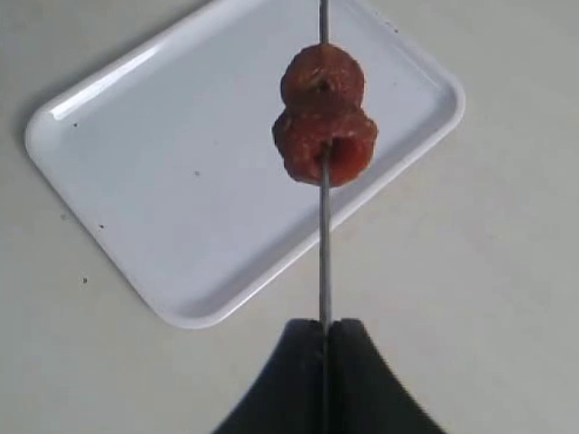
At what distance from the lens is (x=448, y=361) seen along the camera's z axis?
34.3cm

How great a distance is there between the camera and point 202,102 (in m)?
0.412

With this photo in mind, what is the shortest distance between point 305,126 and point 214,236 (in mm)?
255

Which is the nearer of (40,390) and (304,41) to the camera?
(40,390)

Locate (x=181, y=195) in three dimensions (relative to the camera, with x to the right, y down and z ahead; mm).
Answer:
(-71, -14, 385)

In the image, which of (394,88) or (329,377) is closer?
(329,377)

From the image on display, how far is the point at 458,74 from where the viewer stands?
42.3 cm

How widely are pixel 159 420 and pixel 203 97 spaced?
215 millimetres

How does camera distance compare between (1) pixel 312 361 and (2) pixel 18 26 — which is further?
(2) pixel 18 26

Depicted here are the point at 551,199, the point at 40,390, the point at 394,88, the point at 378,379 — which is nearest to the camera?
the point at 378,379

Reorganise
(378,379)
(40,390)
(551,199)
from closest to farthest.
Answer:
(378,379)
(40,390)
(551,199)

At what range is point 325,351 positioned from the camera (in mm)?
103

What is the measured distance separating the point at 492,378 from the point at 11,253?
0.988 feet

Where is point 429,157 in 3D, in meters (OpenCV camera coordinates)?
(0.097, -0.041, 0.396)

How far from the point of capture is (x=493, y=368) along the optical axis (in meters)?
0.341

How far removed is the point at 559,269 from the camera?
36.4 centimetres

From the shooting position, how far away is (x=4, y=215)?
1.247 ft

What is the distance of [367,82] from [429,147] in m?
0.070

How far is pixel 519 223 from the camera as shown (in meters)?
0.376

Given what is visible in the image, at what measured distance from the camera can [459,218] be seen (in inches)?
14.89

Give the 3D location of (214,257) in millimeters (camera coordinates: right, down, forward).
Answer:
(-47, 25, 369)

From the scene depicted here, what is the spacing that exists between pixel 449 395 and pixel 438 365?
0.018 meters

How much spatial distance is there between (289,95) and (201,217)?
0.253 m
